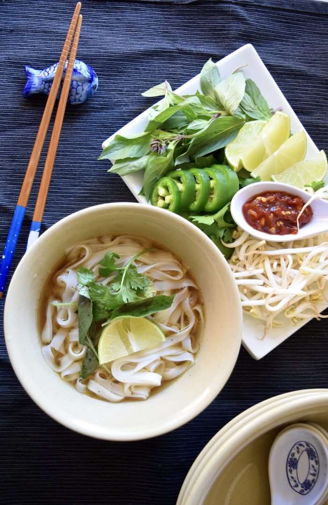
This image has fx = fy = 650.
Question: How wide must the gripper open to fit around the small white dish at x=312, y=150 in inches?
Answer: 6.4 inches

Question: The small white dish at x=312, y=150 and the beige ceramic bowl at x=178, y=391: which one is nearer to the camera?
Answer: the beige ceramic bowl

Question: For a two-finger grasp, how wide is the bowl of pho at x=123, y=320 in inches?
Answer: 6.5 inches

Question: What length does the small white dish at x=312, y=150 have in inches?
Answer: 9.2 inches

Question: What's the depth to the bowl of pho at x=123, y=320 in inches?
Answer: 17.9 inches

